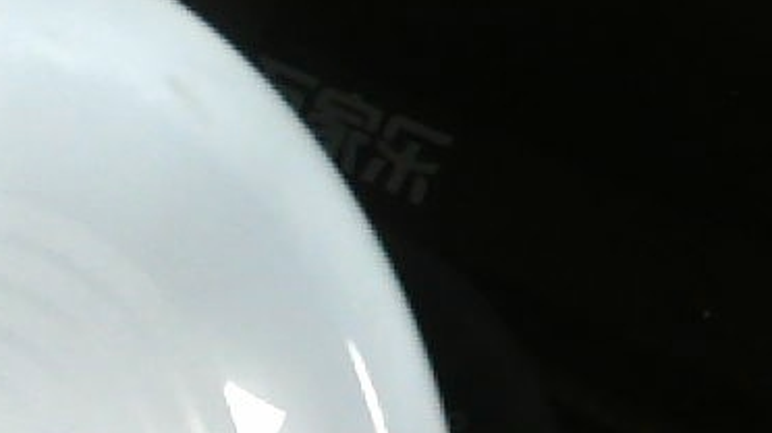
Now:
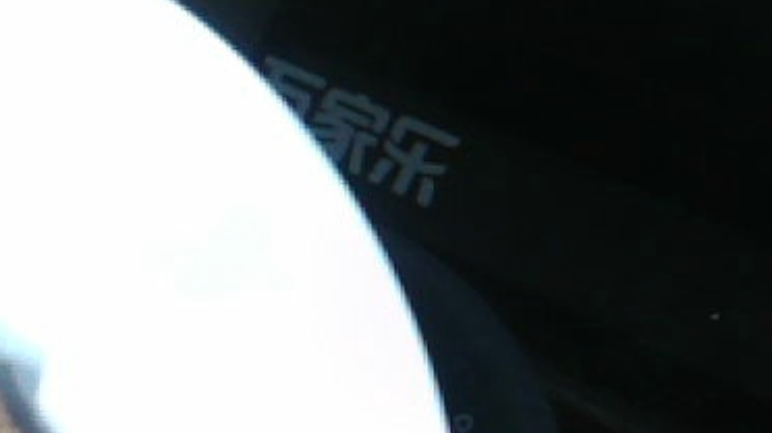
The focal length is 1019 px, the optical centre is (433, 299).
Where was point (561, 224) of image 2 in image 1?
[556, 223]
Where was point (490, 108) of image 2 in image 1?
[486, 107]
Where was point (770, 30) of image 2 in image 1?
[766, 29]
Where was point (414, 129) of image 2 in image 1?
[407, 128]
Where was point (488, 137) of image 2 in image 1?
[483, 136]
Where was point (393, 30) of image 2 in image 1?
[387, 28]
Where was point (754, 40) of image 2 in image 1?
[749, 39]
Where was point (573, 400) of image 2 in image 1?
[569, 400]
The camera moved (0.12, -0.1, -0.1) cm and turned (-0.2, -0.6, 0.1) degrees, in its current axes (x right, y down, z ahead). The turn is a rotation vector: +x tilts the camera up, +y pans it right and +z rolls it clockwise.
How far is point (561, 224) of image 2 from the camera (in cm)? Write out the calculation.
Same point in image 1: (556, 223)
Lens distortion: small
Corrected for the turn = (556, 223) rotated by (0.2, 0.6, -0.1) degrees = (567, 219)
Parallax in x = 567 − 561 = 6 px, too small to triangulate
Depth by eye ≈ 19.0 cm
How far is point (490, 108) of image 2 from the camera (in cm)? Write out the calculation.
Same point in image 1: (486, 107)
Lens distortion: small
Corrected for the turn = (486, 107) rotated by (0.2, 0.6, -0.1) degrees = (496, 103)
Parallax in x = 496 − 490 = 6 px, too small to triangulate
Depth by eye ≈ 19.6 cm
